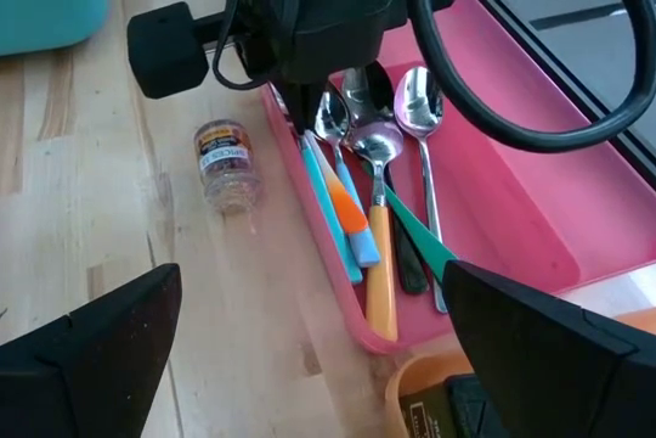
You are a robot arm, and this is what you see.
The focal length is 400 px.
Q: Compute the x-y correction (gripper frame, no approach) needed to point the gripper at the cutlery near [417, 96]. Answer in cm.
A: right: 9.6 cm; up: 3.4 cm
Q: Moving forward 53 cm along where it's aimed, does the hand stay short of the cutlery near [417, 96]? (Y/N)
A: N
